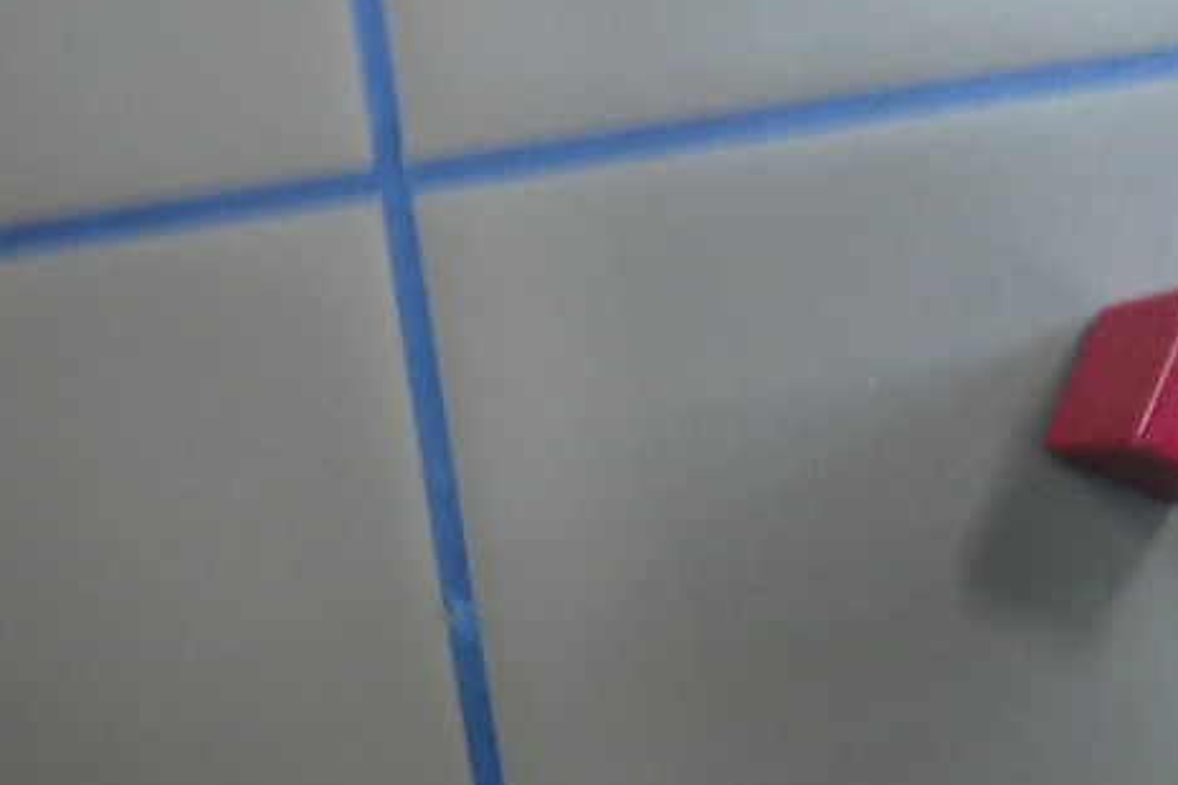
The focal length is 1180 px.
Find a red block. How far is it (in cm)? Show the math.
Location: (1164, 411)
Opposite edges: (1160, 295), (1160, 495)
Span in pixels = 495 - 295 = 200 px
Real span ≈ 6.0 cm
Distance = focal length × real span / span in pixels = 1180 × 6.0 / 200 = 35.4 cm
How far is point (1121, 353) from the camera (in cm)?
35.1
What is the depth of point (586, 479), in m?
0.371
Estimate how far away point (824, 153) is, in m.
0.369
